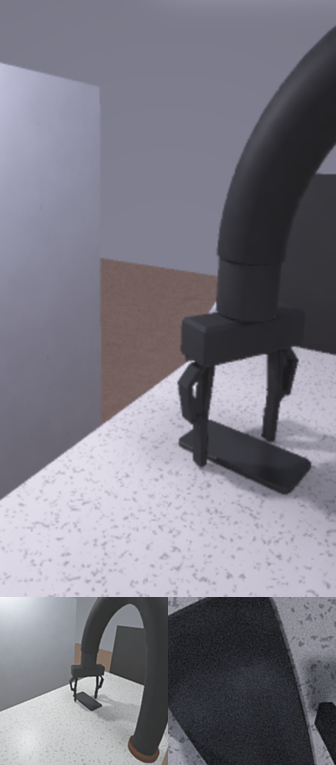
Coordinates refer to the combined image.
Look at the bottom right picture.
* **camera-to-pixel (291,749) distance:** 0.119 m
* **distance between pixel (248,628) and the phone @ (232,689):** 0.032 m
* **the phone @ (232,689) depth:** 0.098 m
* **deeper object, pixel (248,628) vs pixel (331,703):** Pixel (331,703)
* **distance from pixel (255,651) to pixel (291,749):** 0.069 m
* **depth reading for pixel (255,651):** 0.090 m
